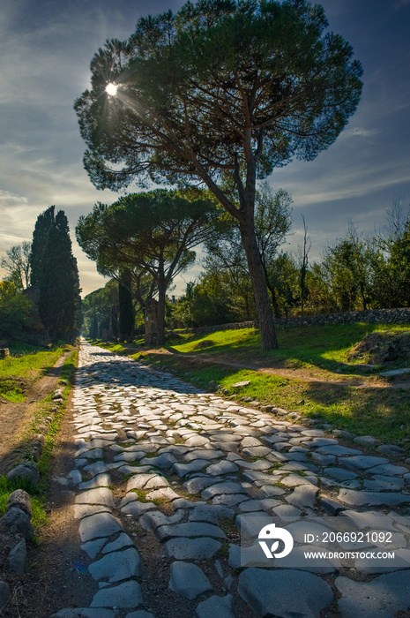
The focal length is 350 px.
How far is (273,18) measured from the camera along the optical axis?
33.1 feet

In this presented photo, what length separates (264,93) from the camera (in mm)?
12242

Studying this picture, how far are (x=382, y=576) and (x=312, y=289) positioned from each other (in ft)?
57.4

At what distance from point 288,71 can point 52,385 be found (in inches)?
473

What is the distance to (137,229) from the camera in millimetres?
22859

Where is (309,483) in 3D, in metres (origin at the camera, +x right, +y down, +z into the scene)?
(1.00, 1.66, 3.32)

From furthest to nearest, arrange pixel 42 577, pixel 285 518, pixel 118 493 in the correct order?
pixel 118 493 > pixel 285 518 > pixel 42 577

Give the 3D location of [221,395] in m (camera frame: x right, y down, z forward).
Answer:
(0.41, 2.11, 8.54)

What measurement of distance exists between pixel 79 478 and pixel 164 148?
12.1 metres

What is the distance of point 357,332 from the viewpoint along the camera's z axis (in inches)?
509

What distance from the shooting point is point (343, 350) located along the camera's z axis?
11.3m

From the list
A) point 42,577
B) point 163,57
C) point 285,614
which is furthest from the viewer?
point 163,57

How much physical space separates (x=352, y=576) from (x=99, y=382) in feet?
33.3

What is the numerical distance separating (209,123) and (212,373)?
9532mm

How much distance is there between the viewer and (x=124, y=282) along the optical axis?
114ft

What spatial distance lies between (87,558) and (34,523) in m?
0.66

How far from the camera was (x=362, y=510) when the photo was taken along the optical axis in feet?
9.14

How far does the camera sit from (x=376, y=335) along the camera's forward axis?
959 cm

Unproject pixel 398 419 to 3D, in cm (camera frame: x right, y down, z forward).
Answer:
(269, 153, 482)

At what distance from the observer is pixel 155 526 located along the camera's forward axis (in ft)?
8.74

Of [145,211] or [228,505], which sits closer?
[228,505]

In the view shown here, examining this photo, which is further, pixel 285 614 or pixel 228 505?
pixel 228 505

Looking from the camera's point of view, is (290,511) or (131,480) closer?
(290,511)
